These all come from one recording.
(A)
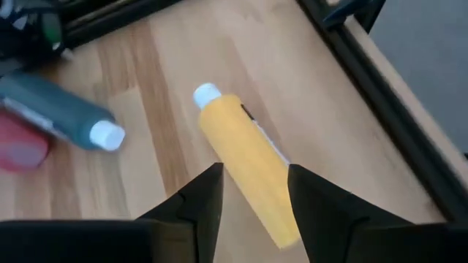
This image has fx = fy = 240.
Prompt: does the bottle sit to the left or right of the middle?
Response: left

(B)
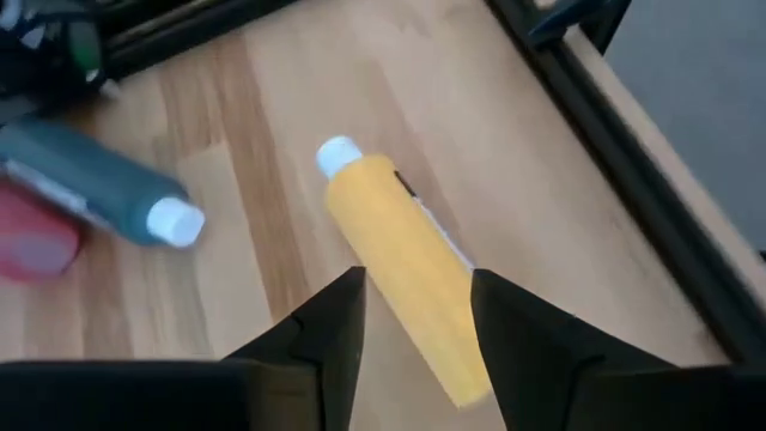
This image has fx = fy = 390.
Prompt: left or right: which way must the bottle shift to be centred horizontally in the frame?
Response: right

